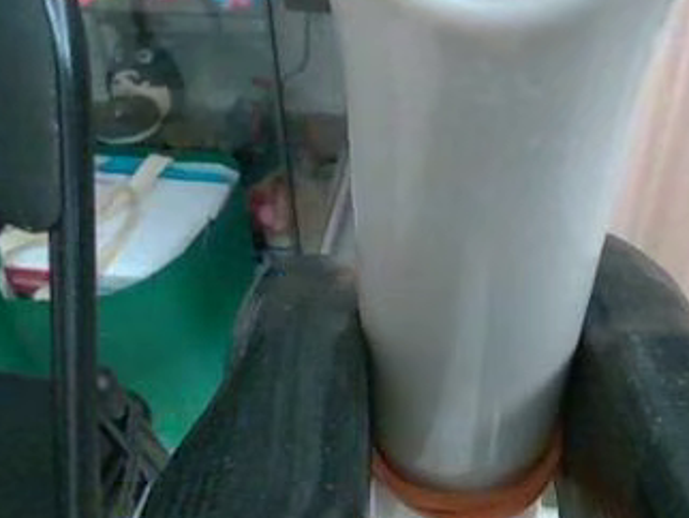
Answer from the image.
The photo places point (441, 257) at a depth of 2.7 in.
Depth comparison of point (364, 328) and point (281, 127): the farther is point (281, 127).
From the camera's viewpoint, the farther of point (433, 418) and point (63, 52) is point (63, 52).
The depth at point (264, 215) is 42.8 in.
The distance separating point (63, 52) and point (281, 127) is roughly 26.6 in.
